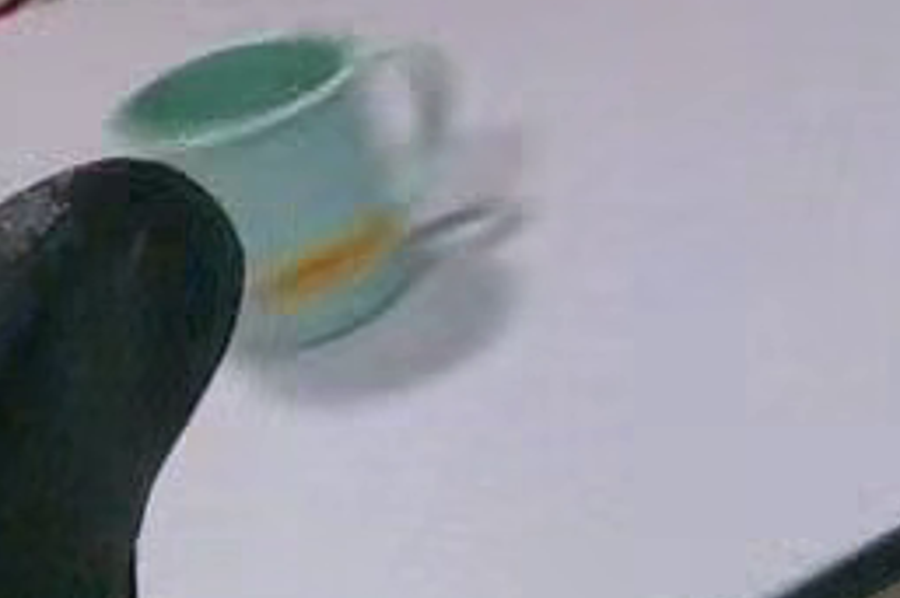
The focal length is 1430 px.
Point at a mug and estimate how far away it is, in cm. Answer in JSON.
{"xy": [281, 183], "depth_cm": 39.2}
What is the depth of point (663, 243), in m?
0.431
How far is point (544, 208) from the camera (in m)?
0.464
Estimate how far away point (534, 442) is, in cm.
35.9
